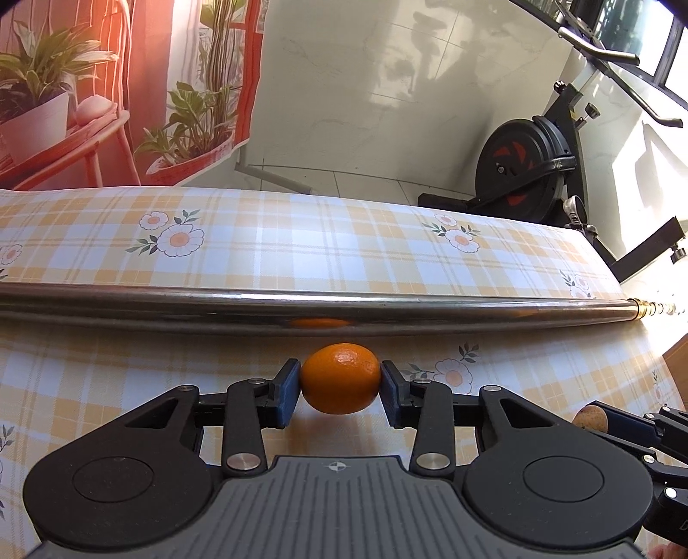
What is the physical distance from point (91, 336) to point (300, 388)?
0.462 ft

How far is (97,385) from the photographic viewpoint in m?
0.142

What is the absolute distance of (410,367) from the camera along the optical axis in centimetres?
20.2

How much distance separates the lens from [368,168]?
4.316ft

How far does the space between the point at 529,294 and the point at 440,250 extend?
10.5cm

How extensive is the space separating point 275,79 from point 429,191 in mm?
827

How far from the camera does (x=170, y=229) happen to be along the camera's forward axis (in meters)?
0.237

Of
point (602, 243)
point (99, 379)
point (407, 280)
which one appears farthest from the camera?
point (602, 243)

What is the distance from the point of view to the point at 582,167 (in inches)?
28.94

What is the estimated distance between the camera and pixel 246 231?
0.833 ft

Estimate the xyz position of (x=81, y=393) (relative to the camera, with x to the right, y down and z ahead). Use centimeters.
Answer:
(-14.9, 6.0, 13.5)

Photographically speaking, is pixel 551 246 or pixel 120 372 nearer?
pixel 120 372

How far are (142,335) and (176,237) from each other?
94mm

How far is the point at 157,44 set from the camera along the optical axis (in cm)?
42.5

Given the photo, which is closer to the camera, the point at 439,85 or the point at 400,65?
the point at 400,65

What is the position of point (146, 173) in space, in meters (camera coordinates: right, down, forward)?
(-0.449, -0.275, 0.621)

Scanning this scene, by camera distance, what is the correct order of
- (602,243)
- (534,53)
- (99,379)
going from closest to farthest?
(99,379), (602,243), (534,53)

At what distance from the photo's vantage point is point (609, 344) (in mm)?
263

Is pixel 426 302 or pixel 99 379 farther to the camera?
pixel 426 302

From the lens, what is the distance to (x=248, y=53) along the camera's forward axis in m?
0.703

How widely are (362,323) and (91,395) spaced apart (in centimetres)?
17.1

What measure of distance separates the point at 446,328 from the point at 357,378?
0.329 feet

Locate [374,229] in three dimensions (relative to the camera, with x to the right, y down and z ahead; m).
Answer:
(0.033, -0.057, 0.293)
